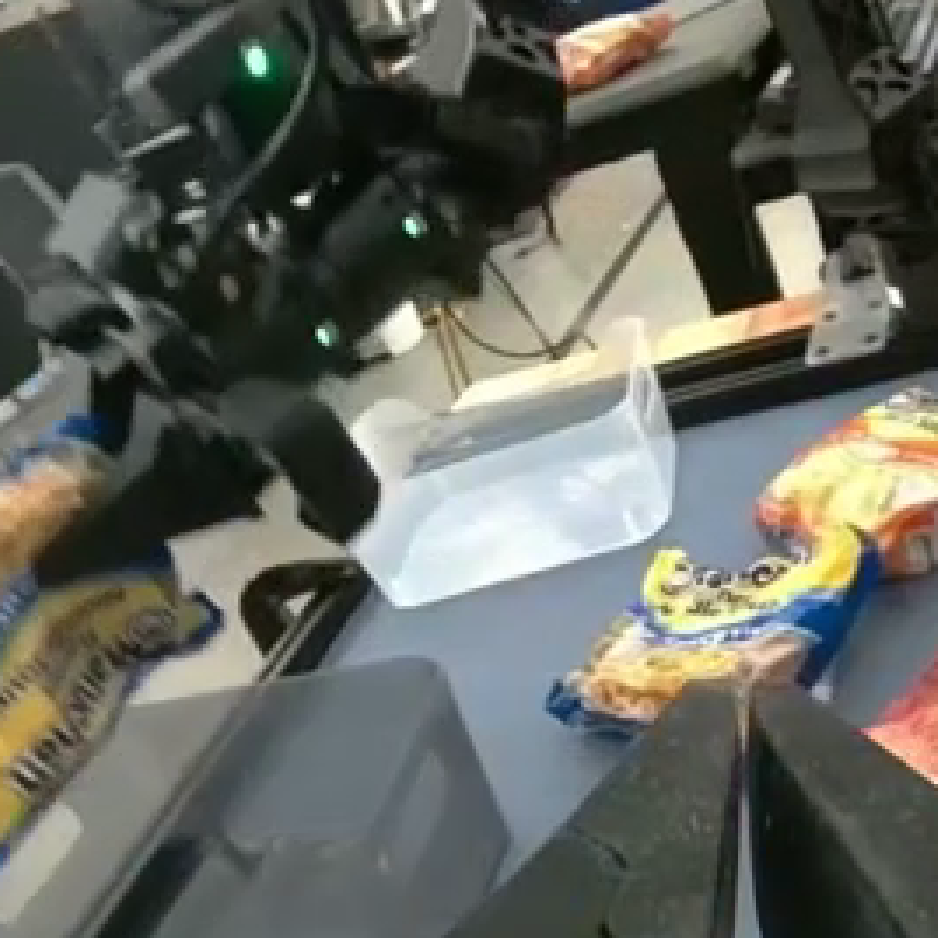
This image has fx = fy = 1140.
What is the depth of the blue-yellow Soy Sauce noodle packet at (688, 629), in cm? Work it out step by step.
Actual span: about 12.5 cm
Endpoints: (588, 656), (873, 582)
Span in pixels = sqrt((873 - 588)^2 + (656 - 582)^2) = 294 px
Distance from the camera = focal length * actual span / span in pixels = 1140 * 12.5 / 294 = 48.5 cm
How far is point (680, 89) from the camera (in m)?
1.025
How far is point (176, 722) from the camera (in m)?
0.499
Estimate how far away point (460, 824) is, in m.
0.424
